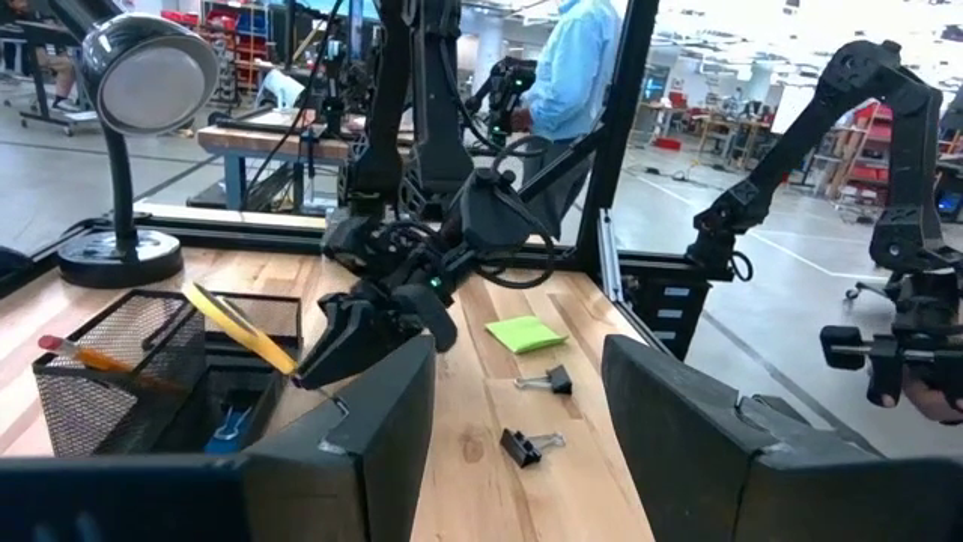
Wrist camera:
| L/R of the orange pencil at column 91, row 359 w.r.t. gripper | left |
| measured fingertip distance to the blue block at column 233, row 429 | 35.5 cm |
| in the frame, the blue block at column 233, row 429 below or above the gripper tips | below |
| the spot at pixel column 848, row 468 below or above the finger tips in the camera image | below |
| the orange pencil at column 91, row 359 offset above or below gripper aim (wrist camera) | 9.3 cm down |
